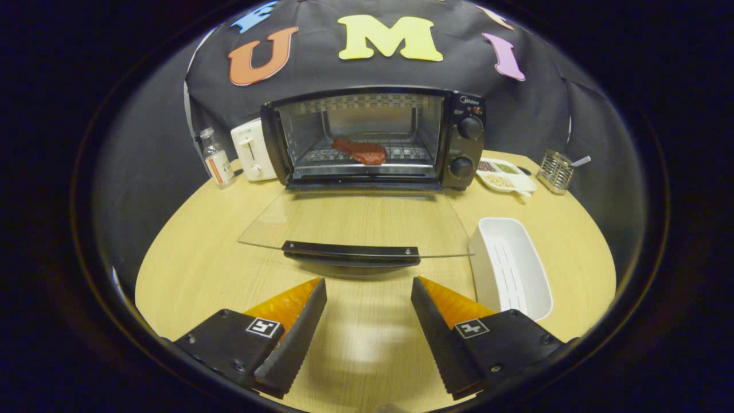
Of the two, the spot at column 268, row 92 and the spot at column 395, row 89, which is closest to the camera? Answer in a sentence. The closer one is the spot at column 395, row 89.
For my depth test, please say which of the spot at column 301, row 338 and the spot at column 363, row 300 is the farther object. Tell me briefly. the spot at column 363, row 300
What's the depth of the spot at column 404, row 269 in this frame? Round it. Tell me briefly. Roughly 20 centimetres.
By how much does the camera's distance to the spot at column 253, row 197 exceed its distance to the spot at column 417, row 235? Round it. Tell me briefly. Just about 10 centimetres.
What's the length of the vector from the spot at column 301, row 338 to the spot at column 404, row 269? Round it. Answer in a sentence. The distance is about 14 centimetres.
